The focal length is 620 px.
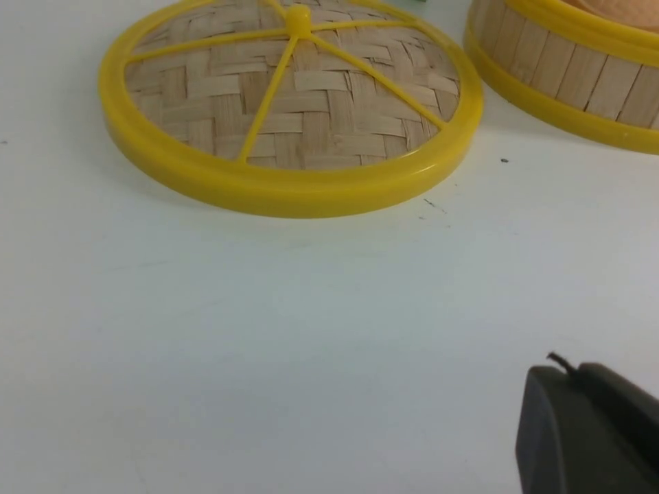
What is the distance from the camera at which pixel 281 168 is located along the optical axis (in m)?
0.299

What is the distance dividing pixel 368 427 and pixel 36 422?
118 millimetres

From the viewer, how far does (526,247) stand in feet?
1.009

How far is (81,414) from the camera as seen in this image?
22.0 cm

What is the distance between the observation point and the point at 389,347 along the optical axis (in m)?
0.255

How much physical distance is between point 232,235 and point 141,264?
44 millimetres

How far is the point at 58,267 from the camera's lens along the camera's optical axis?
0.268 meters

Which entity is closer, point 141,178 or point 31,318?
point 31,318

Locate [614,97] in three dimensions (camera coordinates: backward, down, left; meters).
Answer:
(-0.362, -0.086, -0.164)

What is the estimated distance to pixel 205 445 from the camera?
0.217 meters

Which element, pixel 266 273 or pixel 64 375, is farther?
pixel 266 273

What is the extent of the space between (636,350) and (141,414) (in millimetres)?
205

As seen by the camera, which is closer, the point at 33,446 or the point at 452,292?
the point at 33,446

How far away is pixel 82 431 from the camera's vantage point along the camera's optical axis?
216 millimetres

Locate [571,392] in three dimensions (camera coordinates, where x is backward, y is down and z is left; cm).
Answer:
(-10.3, 2.4, -4.0)

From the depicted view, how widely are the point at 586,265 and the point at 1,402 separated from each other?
0.849ft

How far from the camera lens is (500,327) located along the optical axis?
26.9 centimetres
